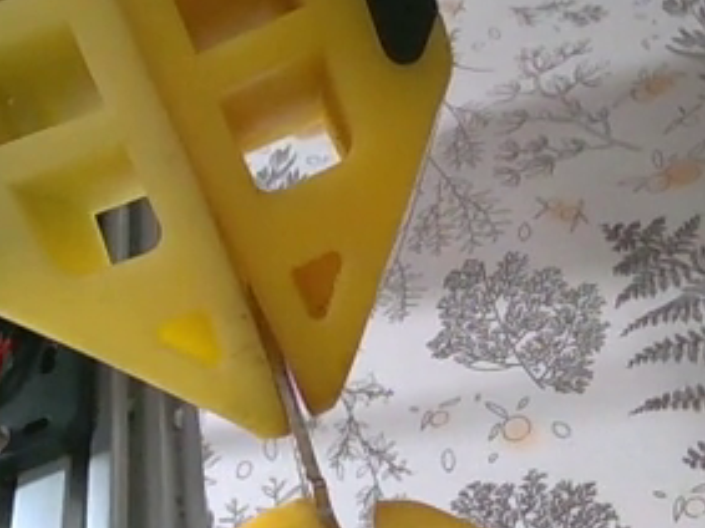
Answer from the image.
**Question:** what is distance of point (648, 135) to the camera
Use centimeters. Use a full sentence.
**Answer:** Seen from the camera, point (648, 135) lies at a depth of 37.4 centimeters.

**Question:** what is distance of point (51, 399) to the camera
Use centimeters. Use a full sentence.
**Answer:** Seen from the camera, point (51, 399) lies at a depth of 37.0 centimeters.

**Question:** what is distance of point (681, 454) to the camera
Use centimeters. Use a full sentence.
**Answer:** Seen from the camera, point (681, 454) lies at a depth of 27.2 centimeters.

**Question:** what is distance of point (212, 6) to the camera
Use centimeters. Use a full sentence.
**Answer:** Seen from the camera, point (212, 6) lies at a depth of 8.4 centimeters.

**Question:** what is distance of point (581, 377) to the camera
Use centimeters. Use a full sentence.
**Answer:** Seen from the camera, point (581, 377) lies at a depth of 30.2 centimeters.

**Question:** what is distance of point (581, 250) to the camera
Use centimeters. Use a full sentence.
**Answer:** Seen from the camera, point (581, 250) lies at a depth of 34.3 centimeters.

